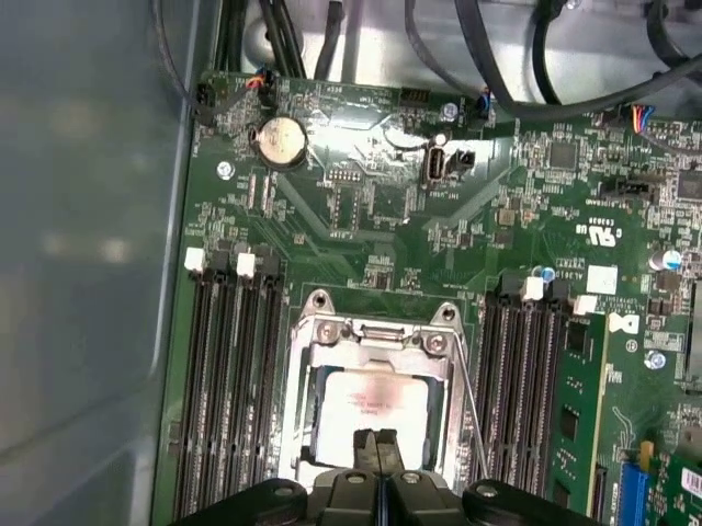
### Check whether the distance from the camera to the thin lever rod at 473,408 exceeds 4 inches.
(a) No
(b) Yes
b

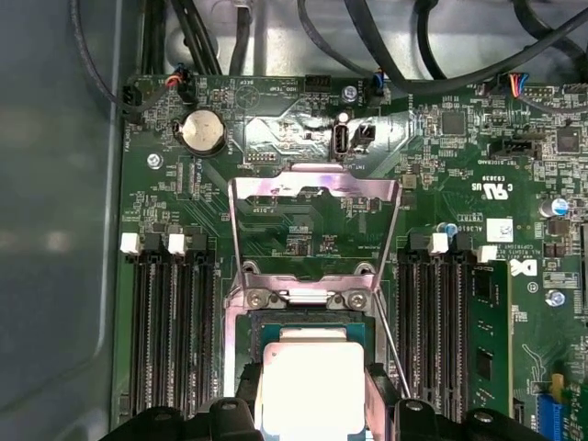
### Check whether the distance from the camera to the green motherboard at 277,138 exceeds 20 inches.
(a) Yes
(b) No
b

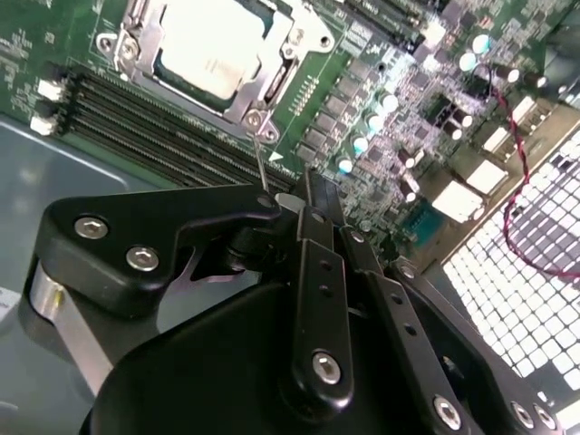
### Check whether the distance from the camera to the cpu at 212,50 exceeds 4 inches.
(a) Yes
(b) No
a

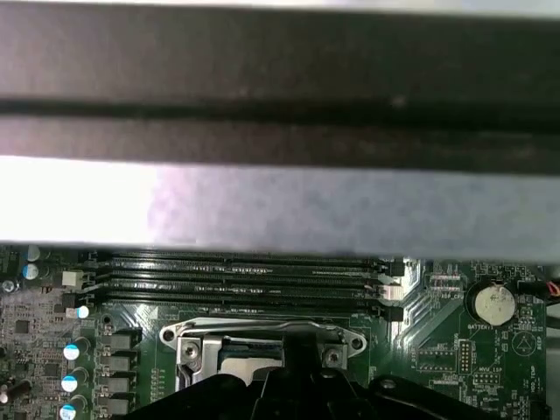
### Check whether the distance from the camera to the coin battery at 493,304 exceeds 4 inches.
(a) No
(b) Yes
b

